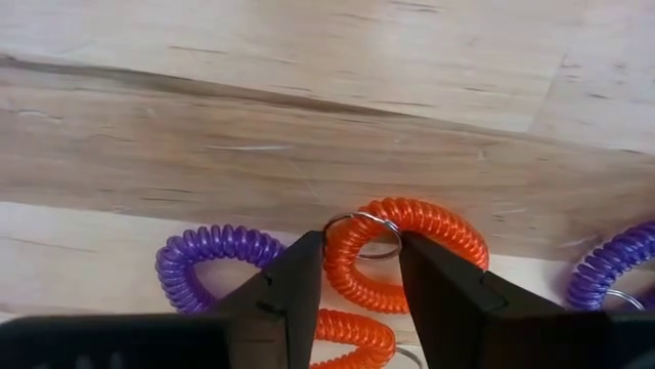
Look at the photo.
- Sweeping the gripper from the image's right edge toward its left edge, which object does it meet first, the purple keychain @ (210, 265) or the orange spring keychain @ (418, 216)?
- the orange spring keychain
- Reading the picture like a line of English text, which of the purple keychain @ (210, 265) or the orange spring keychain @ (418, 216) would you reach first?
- the purple keychain
